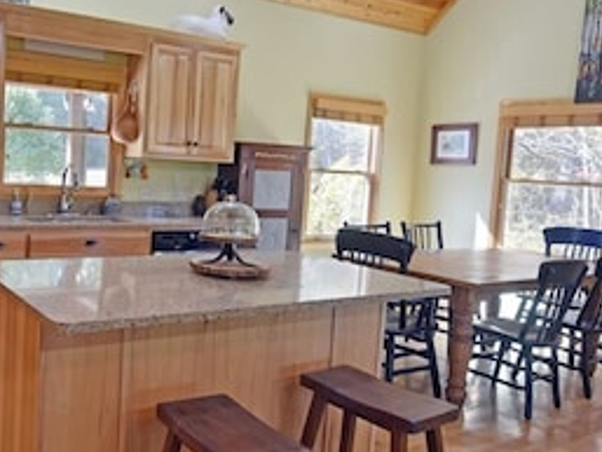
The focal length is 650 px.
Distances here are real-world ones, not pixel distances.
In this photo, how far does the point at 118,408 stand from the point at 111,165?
9.75 feet

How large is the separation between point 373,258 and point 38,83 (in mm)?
2537

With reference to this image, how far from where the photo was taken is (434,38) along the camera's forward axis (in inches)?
263

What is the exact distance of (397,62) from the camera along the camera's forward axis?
657 centimetres

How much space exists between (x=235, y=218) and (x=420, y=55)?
188 inches

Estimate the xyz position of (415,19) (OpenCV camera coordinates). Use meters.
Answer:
(1.01, -1.97, 6.54)

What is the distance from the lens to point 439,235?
5.63 metres

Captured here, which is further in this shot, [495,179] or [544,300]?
[495,179]

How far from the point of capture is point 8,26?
371cm

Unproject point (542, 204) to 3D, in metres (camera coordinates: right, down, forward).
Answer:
(1.89, -0.19, 6.01)

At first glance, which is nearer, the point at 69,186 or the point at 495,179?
the point at 69,186

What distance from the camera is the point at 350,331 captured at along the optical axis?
8.63 feet

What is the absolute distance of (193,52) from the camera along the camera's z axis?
182 inches

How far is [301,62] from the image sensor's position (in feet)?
19.1

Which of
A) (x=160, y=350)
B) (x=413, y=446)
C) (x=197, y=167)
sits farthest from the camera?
(x=197, y=167)

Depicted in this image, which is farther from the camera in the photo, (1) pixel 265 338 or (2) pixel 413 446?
(2) pixel 413 446

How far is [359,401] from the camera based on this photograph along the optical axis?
215 centimetres

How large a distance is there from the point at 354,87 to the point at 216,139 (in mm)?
1891

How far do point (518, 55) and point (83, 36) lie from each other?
12.3ft

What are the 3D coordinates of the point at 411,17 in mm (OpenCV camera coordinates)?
(959, -1975, 6488)

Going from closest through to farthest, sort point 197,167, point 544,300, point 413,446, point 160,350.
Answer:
1. point 160,350
2. point 413,446
3. point 544,300
4. point 197,167

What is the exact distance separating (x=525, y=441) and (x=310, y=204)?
295cm

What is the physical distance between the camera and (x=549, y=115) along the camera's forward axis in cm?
584
